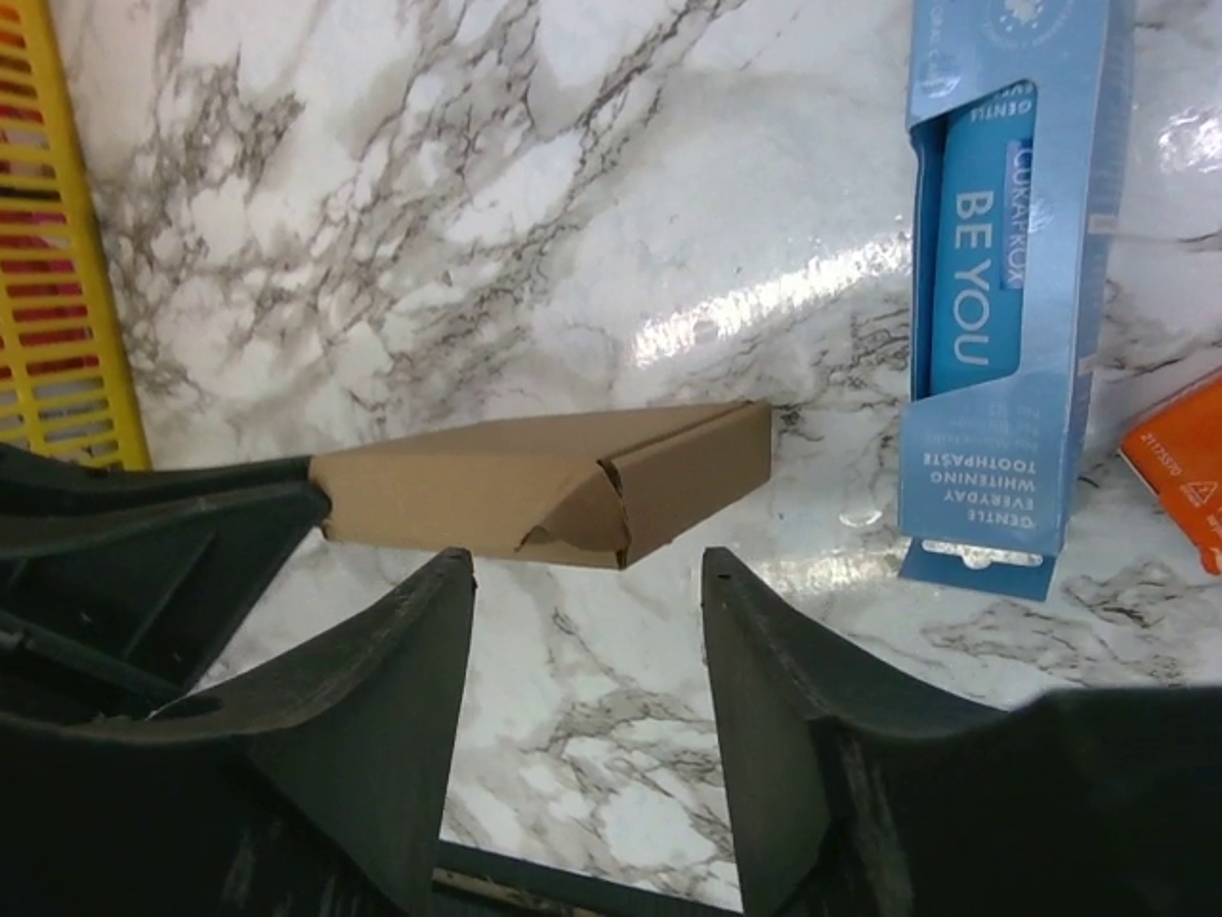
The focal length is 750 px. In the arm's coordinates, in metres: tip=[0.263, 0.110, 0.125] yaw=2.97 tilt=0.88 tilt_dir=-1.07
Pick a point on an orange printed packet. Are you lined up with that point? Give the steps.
Orange printed packet: at (1173, 447)
Spot straight below the gripper: (808, 460)
Gap right in the image ~ 0.092 m
Gap up in the image ~ 0.019 m
Image right, in the arm's axes = (cos(yaw), sin(yaw)) = (cos(2.97), sin(2.97)) = (-0.985, 0.171)
Image up, in the arm's axes = (-sin(yaw), cos(yaw)) = (-0.171, -0.985)
Move = gap right * image right + gap up * image up = 0.092 * (-0.985, 0.171) + 0.019 * (-0.171, -0.985) = (-0.094, -0.003) m
Goal = tip + move = (0.263, 0.110) + (-0.094, -0.003) = (0.169, 0.107) m
Distance to move = sqrt((-0.094)**2 + (-0.003)**2) = 0.094 m
Lined up (within 0.02 m)? 0.094 >= 0.02, so no
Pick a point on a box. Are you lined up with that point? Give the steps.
Box: at (566, 488)
Spot straight below the gripper: (808, 460)
Gap right in the image ~ -0.022 m
Gap up in the image ~ 0.008 m (measured in the arm's xy plane; from this camera angle, the point appears below the landing spot)
Image right, in the arm's axes = (cos(yaw), sin(yaw)) = (cos(2.97), sin(2.97)) = (-0.985, 0.171)
Image up, in the arm's axes = (-sin(yaw), cos(yaw)) = (-0.171, -0.985)
Move = gap right * image right + gap up * image up = -0.022 * (-0.985, 0.171) + 0.008 * (-0.171, -0.985) = (0.020, -0.012) m
Goal = tip + move = (0.263, 0.110) + (0.020, -0.012) = (0.283, 0.098) m
Distance to move = sqrt(0.020**2 + (-0.012)**2) = 0.023 m
Lined up (within 0.02 m)? 0.023 >= 0.02, so no
